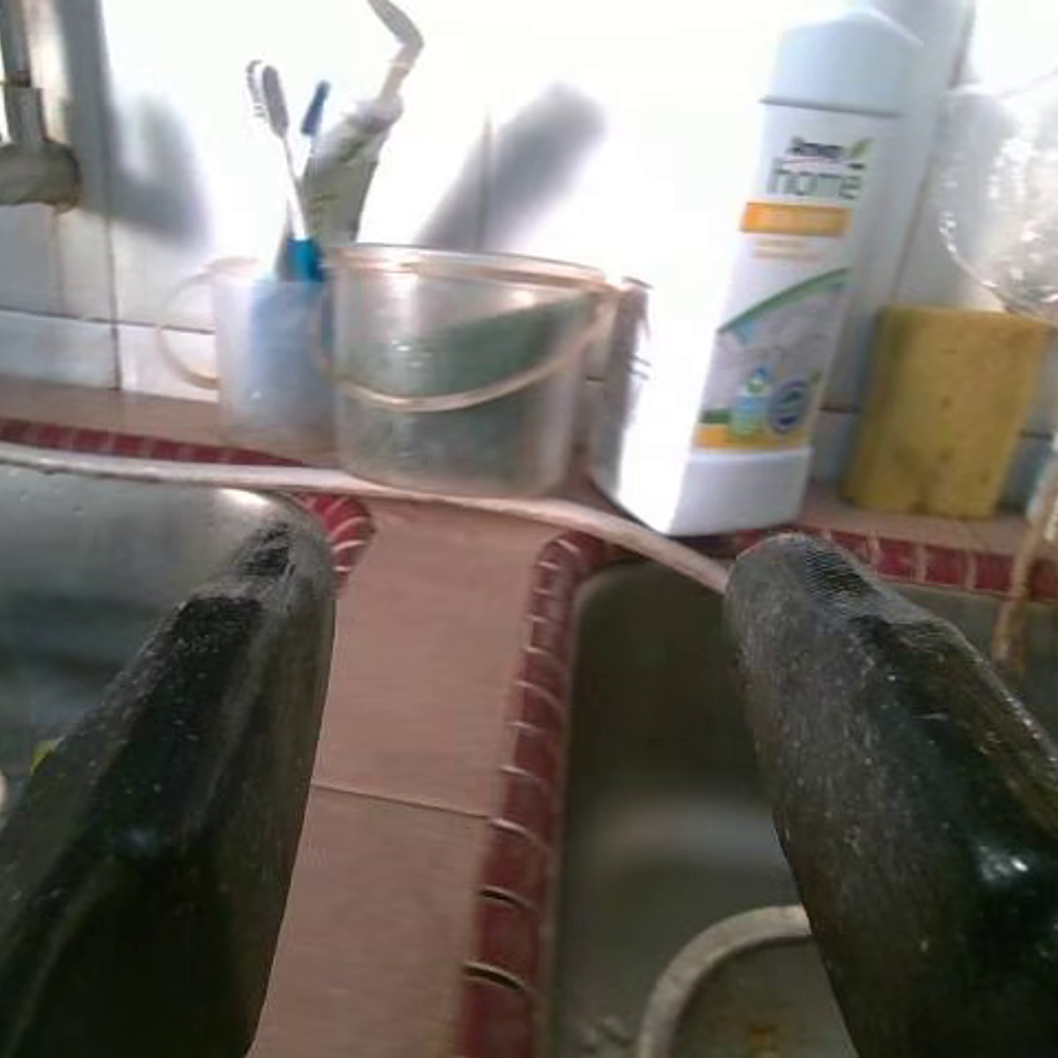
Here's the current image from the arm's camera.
Q1. Rotate this picture by 180°. Which side is the white bottle at (702, 446) on relative to the yellow sponge, left or right?
A1. Right

Q2. For a narrow frame that holds only half the photo, right or left, which half should go in so the yellow sponge is excluded?
A2. Left

